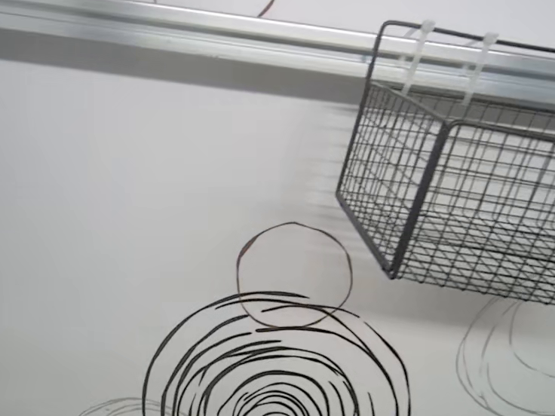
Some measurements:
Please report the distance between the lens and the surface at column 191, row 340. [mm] 545 millimetres.
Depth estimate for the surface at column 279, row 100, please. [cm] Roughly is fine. Roughly 48 centimetres.
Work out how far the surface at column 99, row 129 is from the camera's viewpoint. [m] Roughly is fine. About 0.47 metres from the camera.
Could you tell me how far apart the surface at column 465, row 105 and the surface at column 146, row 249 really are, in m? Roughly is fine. Just about 0.30 metres.
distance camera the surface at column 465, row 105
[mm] 456 millimetres or so.
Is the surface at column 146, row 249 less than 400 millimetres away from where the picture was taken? No
